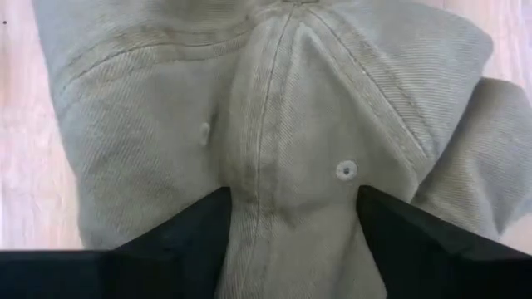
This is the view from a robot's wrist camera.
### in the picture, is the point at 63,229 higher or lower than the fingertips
Lower

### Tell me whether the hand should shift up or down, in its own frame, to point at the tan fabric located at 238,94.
Up

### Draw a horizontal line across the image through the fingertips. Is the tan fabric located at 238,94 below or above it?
Above

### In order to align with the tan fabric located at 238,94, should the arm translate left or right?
Left

